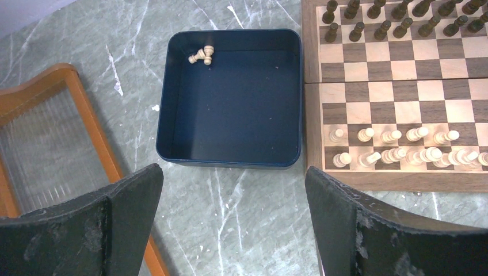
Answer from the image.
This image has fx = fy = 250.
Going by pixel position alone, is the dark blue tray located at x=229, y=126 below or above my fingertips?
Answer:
Above
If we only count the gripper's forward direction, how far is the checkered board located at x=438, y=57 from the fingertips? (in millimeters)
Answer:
Around 214 millimeters
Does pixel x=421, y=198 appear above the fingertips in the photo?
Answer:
No
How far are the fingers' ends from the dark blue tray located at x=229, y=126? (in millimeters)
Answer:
Around 226 millimeters
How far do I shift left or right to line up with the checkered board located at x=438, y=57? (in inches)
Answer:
10 inches to the right
